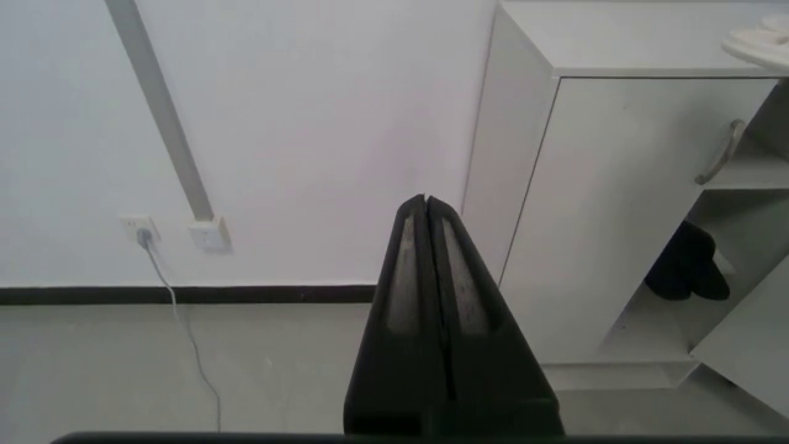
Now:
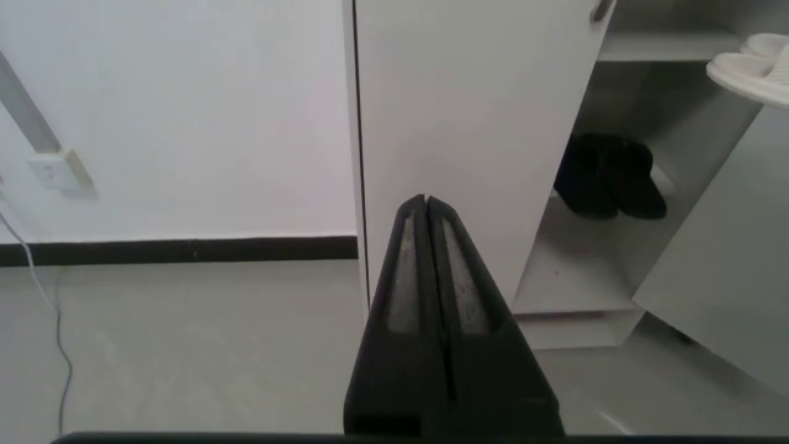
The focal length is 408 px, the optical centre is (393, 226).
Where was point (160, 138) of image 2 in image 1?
[300, 211]
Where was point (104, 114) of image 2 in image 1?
[258, 193]
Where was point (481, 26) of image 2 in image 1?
[627, 195]
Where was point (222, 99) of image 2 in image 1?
[358, 184]
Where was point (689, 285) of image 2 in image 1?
[743, 349]
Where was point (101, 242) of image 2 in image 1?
[227, 286]
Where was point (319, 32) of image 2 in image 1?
[450, 139]
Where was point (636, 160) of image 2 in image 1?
[703, 249]
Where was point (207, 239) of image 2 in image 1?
[318, 286]
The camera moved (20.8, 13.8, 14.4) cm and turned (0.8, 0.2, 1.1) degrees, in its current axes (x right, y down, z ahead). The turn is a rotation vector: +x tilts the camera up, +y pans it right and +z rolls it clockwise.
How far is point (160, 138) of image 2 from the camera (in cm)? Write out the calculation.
Same point in image 1: (300, 211)
Lens distortion: small
Without the rotation = (300, 211) rotated by (-0.8, -0.2, -1.1) degrees = (298, 218)
Shift in x = 298 − 160 = 138 px
Pixels from centre = 298 − 393 = -95 px
Depth = (focal length × move right − pixels from centre × move ahead) / shift = (408 × 20.8 − (-95) × 14.4) / 138 = (8486.4 − (-1368)) / 138 = 9854.4 / 138 = 71.4 cm
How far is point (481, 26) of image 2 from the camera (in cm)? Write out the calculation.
Same point in image 1: (627, 195)
Lens distortion: small
Without the rotation = (627, 195) rotated by (-0.8, -0.2, -1.1) degrees = (624, 196)
Shift in y = 196 − 26 = 170 px
Pixels from centre = 196 − 226 = -30 px
Depth = (focal length × move down − pixels from centre × move ahead) / shift = (408 × 13.8 − (-30) × 14.4) / 170 = (5630.4 − (-432)) / 170 = 6062.4 / 170 = 35.7 cm
